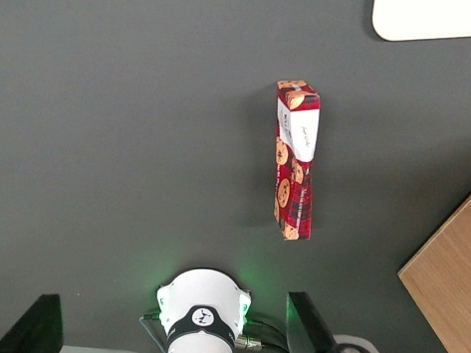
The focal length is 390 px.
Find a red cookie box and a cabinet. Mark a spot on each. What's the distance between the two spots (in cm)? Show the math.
Red cookie box: pixel (297, 158), depth ≈ 55.6 cm
Cabinet: pixel (467, 289), depth ≈ 57.4 cm
Gap in the image plane ≈ 32.6 cm
Depth gap = 57.4 - 55.6 = 1.8 cm
Distance = √(gap in the image plane² + depth gap²) = √(32.6² + 1.8²) = 32.6 cm
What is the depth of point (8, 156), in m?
0.674
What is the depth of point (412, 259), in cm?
71.1
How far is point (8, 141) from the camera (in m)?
0.661
